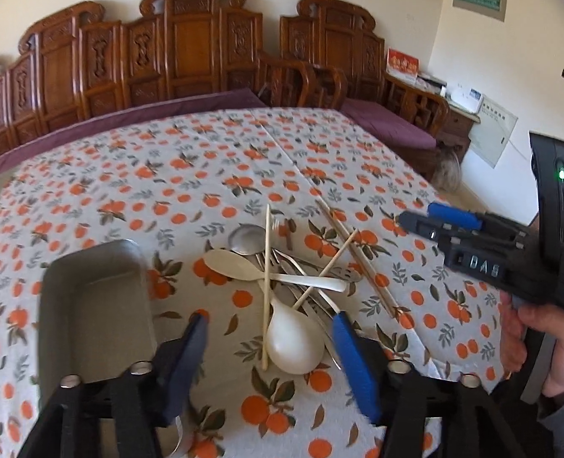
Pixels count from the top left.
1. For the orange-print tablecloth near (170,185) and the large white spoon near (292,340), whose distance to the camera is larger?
the orange-print tablecloth
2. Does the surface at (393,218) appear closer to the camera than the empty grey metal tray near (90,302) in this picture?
no
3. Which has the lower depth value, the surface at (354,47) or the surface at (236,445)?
the surface at (236,445)
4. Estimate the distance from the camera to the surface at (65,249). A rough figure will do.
27 cm
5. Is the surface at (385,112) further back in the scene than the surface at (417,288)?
yes
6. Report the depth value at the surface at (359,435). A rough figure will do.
17 cm
